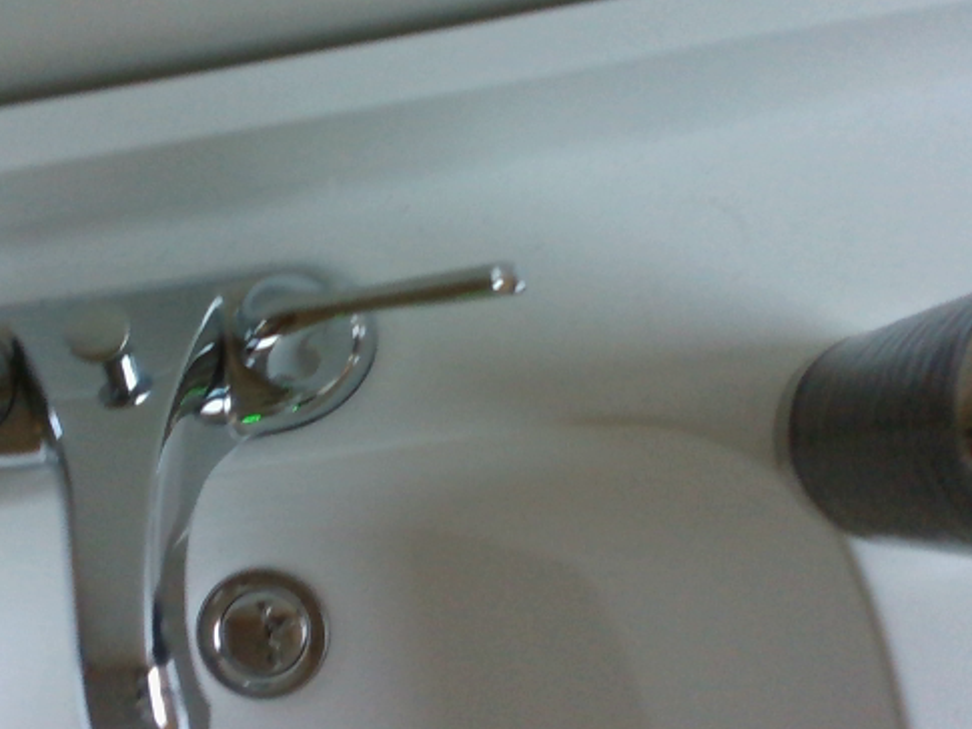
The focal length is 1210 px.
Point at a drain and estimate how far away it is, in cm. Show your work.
Position in the image: (261, 629)
Endpoints: (262, 569), (262, 695)
Span in the image = 695 - 569 = 126 px
Real span ≈ 3.7 cm
Distance = focal length * real span / span in the image = 1210 * 3.7 / 126 = 35.5 cm
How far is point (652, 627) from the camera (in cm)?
36.3
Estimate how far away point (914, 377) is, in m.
0.270
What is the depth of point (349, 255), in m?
0.380
